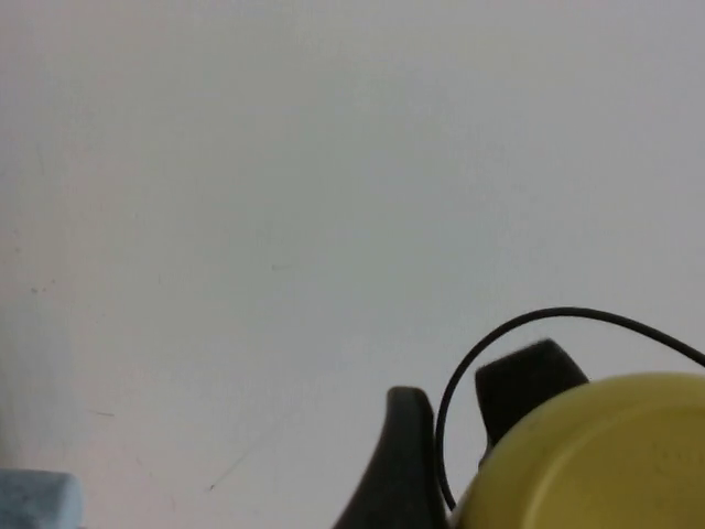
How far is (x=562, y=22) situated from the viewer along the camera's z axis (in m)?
0.443

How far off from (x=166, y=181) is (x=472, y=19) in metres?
0.231

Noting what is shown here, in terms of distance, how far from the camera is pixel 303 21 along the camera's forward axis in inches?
17.48

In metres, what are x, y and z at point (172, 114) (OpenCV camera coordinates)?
(-0.123, -0.106, 0.455)

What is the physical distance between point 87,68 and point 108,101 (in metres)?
0.025

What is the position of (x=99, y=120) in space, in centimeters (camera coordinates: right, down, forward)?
(-17.2, -10.2, 45.6)

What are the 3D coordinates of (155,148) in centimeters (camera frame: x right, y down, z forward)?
(-13.6, -8.4, 45.9)

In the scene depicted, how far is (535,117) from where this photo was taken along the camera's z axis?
45.0 centimetres

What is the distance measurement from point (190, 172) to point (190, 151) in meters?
0.014

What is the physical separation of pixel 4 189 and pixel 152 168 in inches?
4.03

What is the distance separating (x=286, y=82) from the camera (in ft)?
1.478

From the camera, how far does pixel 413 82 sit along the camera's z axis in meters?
0.448

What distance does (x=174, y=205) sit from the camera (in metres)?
0.462

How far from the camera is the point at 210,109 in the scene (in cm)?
45.5

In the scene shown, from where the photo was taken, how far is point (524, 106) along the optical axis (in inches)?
17.68

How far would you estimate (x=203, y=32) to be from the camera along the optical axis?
17.59 inches
